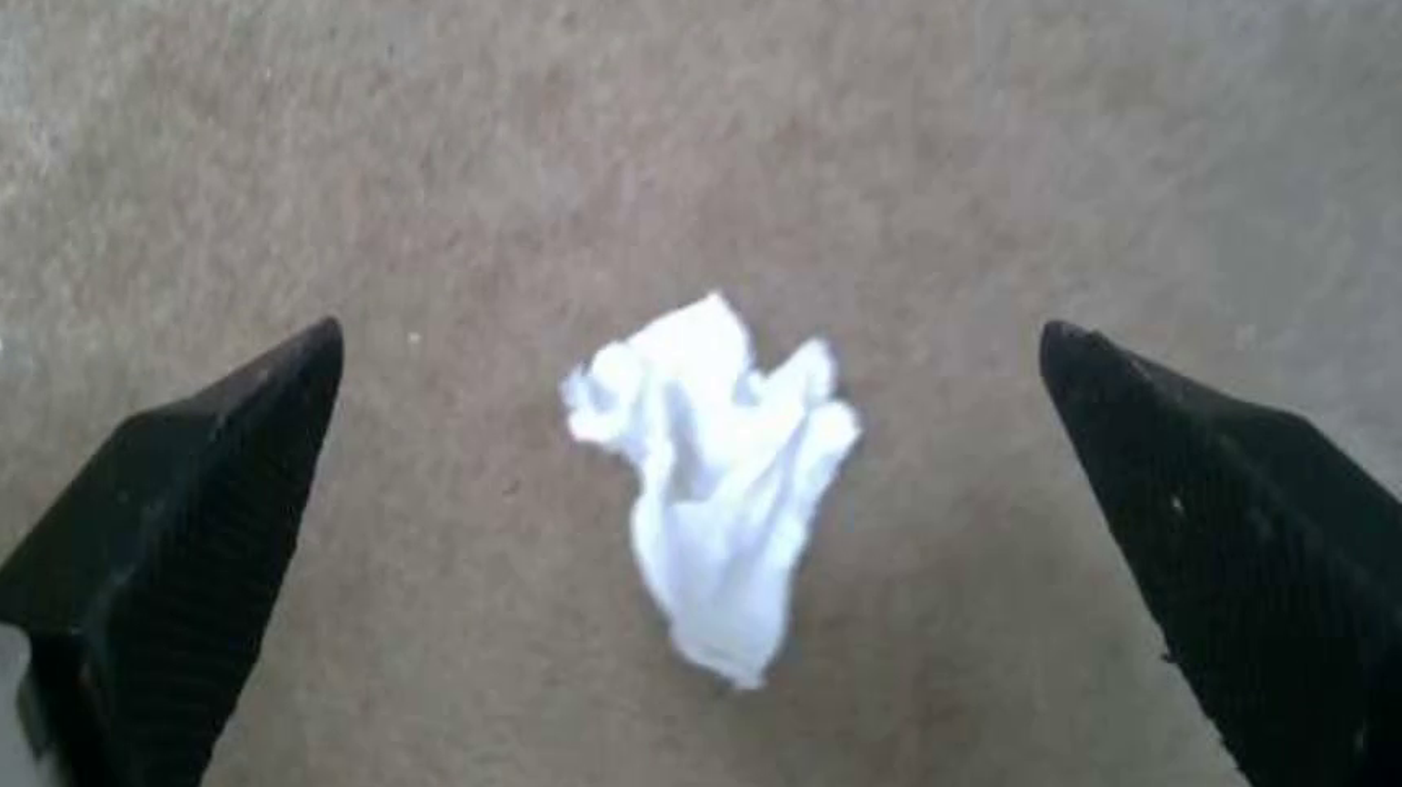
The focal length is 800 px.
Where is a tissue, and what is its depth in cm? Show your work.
Position in the image: (716, 484)
Edge pixels: (631, 540), (861, 428)
Apparent span = sqrt((861 - 631)^2 + (540 - 428)^2) = 256 px
True span: about 8.0 cm
Depth = focal length * true span / apparent span = 800 * 8.0 / 256 = 25.0 cm
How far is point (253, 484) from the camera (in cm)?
9.4
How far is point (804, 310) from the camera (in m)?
0.277
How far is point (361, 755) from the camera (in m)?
0.233
